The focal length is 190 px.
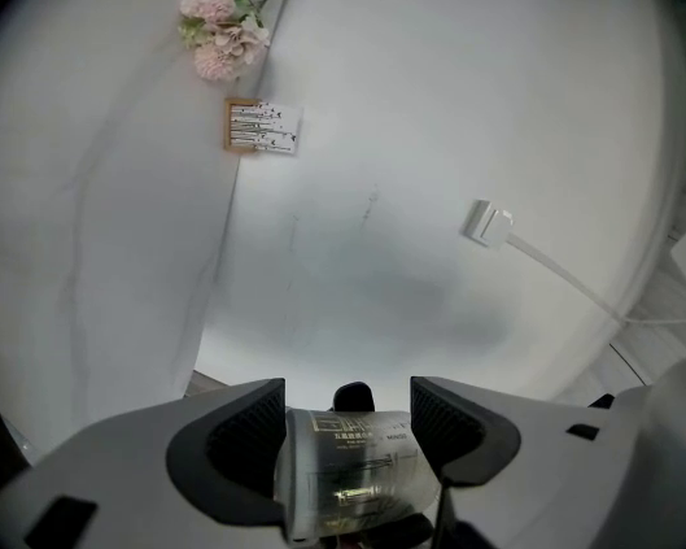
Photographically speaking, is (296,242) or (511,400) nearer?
(511,400)

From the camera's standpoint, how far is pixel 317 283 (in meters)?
0.51

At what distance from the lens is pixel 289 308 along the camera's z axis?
0.56 metres

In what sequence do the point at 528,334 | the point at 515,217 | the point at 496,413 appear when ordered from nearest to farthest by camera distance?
the point at 496,413 < the point at 515,217 < the point at 528,334

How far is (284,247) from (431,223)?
35.1 cm

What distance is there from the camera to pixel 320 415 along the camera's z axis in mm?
81

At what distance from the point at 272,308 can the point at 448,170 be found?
574mm

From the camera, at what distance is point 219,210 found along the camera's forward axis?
1.311 feet

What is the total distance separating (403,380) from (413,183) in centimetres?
66.0

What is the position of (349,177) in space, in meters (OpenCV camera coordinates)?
(0.011, -0.205, 0.389)

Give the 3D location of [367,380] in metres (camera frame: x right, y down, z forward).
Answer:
(0.088, 0.399, 0.668)

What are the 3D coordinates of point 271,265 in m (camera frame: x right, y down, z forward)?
(-0.186, -0.024, 0.501)

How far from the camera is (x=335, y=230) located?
44.3 cm

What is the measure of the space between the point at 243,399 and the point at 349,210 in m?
0.40

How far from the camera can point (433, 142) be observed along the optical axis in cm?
33.4

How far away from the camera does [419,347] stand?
0.57 m

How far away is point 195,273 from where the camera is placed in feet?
1.25

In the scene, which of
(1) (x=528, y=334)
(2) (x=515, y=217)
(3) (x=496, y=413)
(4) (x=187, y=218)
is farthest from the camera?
(1) (x=528, y=334)

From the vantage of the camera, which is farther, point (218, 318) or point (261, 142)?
point (218, 318)

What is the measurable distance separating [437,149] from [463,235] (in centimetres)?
20.1

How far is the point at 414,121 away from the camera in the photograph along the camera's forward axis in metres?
0.32

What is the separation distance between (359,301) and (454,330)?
31.0 cm
